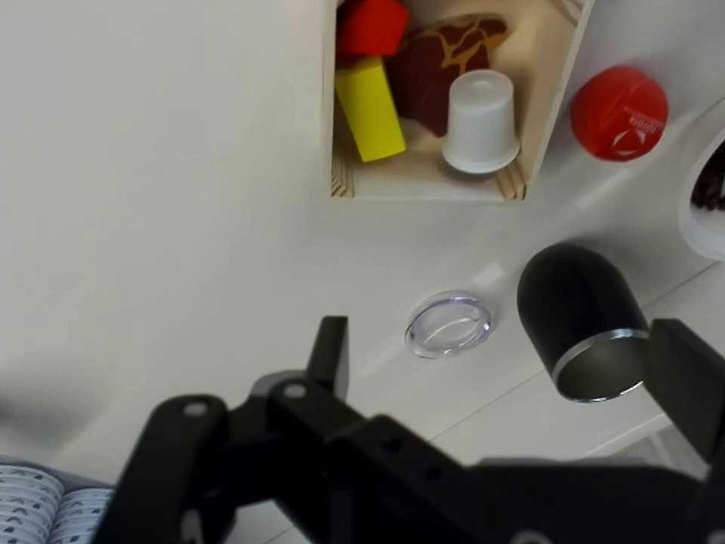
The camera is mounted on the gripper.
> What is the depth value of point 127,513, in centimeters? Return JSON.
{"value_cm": 8.4}
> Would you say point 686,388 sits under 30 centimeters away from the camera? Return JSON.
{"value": true}
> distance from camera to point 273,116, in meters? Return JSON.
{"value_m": 0.358}
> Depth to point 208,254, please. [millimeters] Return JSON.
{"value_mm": 427}
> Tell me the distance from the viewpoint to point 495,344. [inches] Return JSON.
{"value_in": 21.2}
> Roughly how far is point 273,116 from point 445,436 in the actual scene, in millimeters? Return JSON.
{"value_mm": 439}
